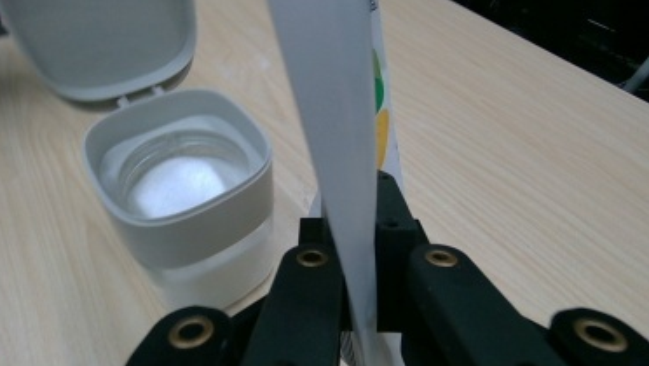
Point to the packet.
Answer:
[328, 96]

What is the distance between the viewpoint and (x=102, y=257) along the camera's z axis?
238 mm

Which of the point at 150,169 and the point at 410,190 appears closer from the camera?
the point at 150,169

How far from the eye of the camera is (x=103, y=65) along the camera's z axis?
0.573ft

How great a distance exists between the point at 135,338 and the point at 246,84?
9.56 inches

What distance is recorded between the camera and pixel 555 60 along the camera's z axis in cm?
46.0

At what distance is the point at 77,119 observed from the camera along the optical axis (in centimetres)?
31.4

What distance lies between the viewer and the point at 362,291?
0.253 ft

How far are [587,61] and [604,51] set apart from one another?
67 millimetres

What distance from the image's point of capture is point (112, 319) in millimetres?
215

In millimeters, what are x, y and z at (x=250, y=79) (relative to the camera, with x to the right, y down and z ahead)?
(-73, -103, 373)

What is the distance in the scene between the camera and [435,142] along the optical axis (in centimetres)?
34.1

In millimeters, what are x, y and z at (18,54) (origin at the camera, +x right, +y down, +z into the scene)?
(-299, -126, 363)

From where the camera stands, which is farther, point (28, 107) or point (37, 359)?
point (28, 107)

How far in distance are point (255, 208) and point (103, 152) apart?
0.253ft

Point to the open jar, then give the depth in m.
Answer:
[180, 182], 0.191 m

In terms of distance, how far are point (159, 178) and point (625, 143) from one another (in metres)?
0.418

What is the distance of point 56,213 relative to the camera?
10.04 inches

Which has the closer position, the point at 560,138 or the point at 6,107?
the point at 6,107
